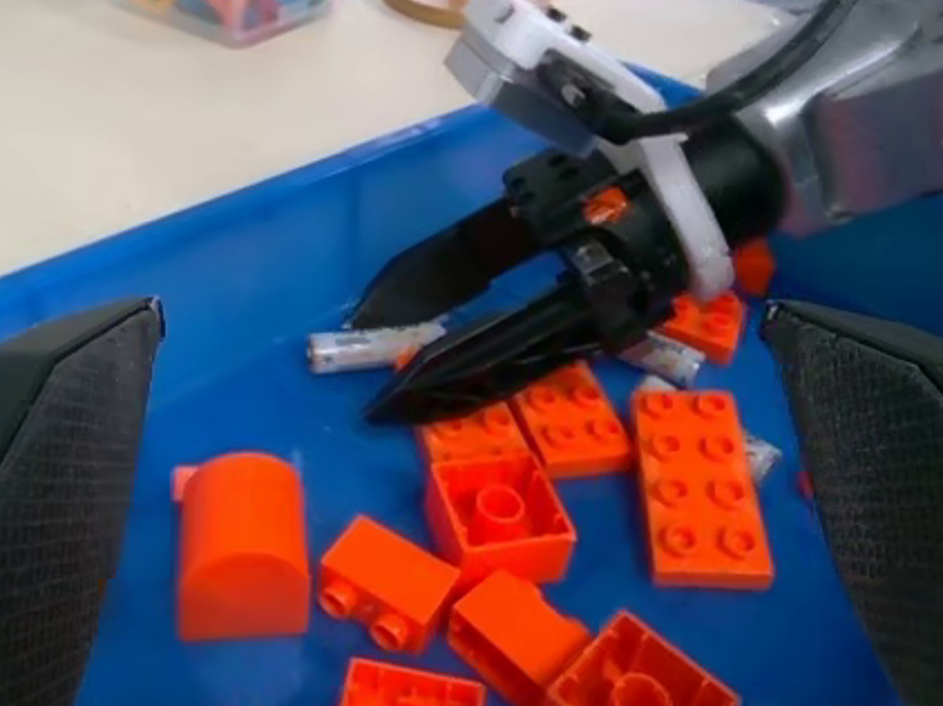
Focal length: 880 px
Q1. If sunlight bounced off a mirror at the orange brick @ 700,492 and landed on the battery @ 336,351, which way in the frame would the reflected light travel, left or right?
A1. Left.

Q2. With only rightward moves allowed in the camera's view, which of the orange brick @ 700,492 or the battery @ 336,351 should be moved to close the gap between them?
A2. The battery.

